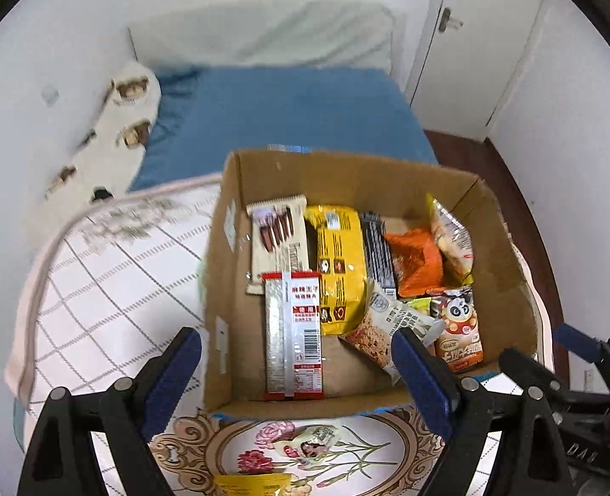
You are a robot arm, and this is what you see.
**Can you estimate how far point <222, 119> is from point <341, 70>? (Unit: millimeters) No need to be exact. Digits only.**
789

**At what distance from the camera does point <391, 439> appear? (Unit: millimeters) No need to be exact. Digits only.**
242

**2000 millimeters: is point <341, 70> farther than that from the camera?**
no

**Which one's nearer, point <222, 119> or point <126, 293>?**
point <126, 293>

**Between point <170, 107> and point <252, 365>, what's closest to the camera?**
point <252, 365>

